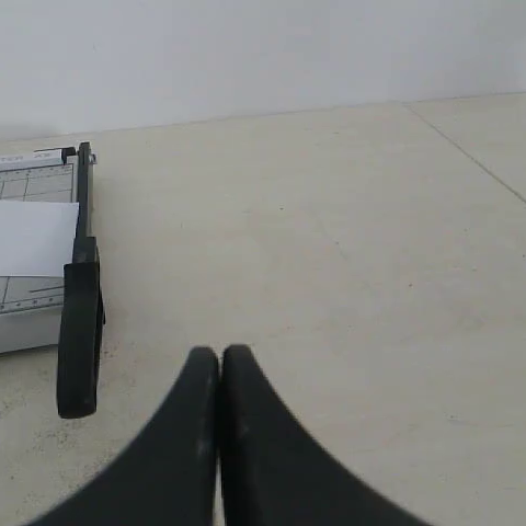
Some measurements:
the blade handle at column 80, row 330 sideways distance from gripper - 0.07 m left.
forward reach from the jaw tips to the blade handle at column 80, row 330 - 0.14 m.
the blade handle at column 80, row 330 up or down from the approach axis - Down.
